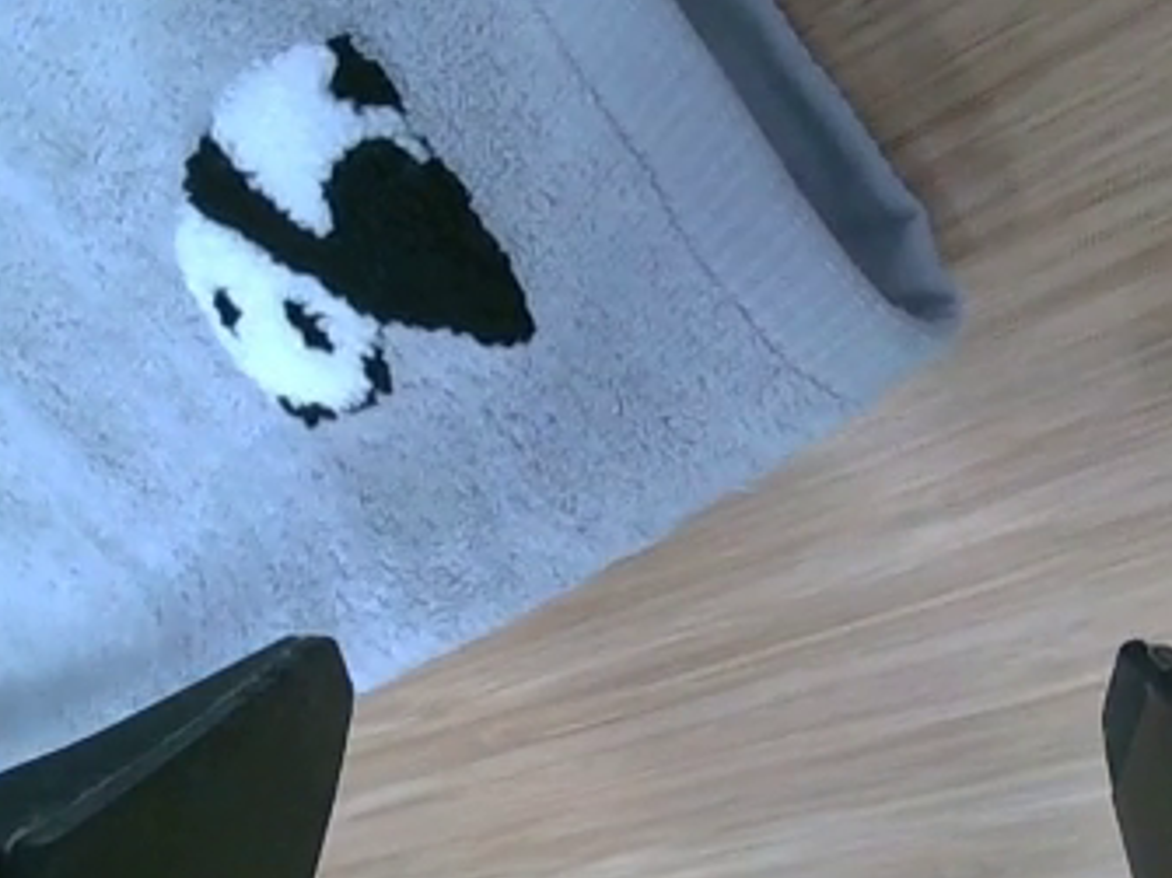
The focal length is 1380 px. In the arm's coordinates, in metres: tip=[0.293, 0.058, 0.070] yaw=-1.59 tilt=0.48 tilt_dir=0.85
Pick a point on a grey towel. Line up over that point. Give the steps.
Grey towel: at (362, 218)
Going straight down, the gripper lands at: (873, 424)
Gap right in the image ~ -0.073 m
Gap up in the image ~ 0.024 m
Image right, in the arm's axes = (cos(yaw), sin(yaw)) = (cos(-1.59), sin(-1.59)) = (-0.019, -1.000)
Image up, in the arm's axes = (-sin(yaw), cos(yaw)) = (1.000, -0.019)
Move = gap right * image right + gap up * image up = -0.073 * (-0.019, -1.000) + 0.024 * (1.000, -0.019) = (0.025, 0.073) m
Target = tip + move = (0.293, 0.058) + (0.025, 0.073) = (0.318, 0.131) m
Distance to move = sqrt(0.025**2 + 0.073**2) = 0.077 m
Lined up before moving (within 0.02 m)? 0.077 >= 0.02, so no
